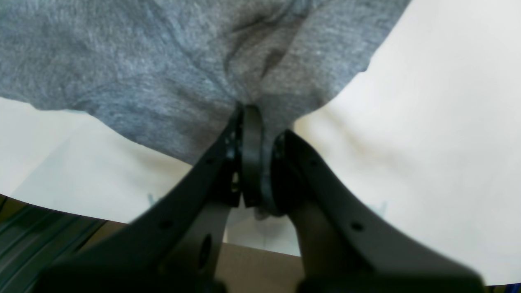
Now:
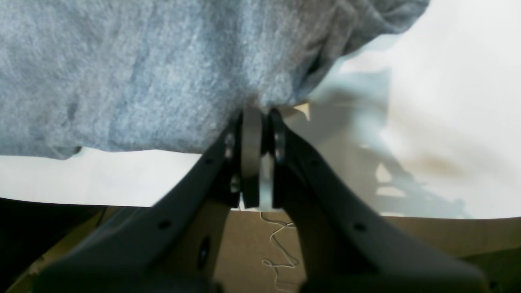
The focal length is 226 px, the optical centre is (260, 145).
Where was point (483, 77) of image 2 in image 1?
[414, 176]
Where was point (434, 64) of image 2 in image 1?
[389, 160]
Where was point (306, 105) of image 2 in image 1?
hidden
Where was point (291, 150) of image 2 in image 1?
on the gripper
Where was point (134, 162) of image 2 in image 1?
[106, 169]
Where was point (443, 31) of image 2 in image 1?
[400, 141]
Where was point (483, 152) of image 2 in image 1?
[402, 223]
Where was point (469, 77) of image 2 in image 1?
[406, 174]
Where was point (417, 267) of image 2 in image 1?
on the gripper
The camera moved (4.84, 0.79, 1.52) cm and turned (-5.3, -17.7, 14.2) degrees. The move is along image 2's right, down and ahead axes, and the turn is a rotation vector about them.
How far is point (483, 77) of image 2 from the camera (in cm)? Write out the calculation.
In image 1: (414, 176)
Lens distortion: small
With the camera's turn undone = (414, 176) rotated by (5.3, 17.7, -14.2) degrees = (550, 99)
Parallax in x = 550 - 483 = 67 px
Pixels from centre = 550 - 260 = 290 px
Depth = (focal length × move right - pixels from centre × move ahead) / parallax = (226 × 4.84 - 290 × 1.52) / 67 = (1093.84 - 440.8) / 67 = 653.04 / 67 = 9.7 cm
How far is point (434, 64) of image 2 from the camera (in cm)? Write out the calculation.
In image 1: (389, 160)
Lens distortion: small
With the camera's turn undone = (389, 160) rotated by (5.3, 17.7, -14.2) degrees = (503, 89)
Parallax in x = 503 - 434 = 69 px
Pixels from centre = 503 - 260 = 243 px
Depth = (focal length × move right - pixels from centre × move ahead) / parallax = (226 × 4.84 - 243 × 1.52) / 69 = (1093.84 - 369.36) / 69 = 724.48 / 69 = 10.5 cm
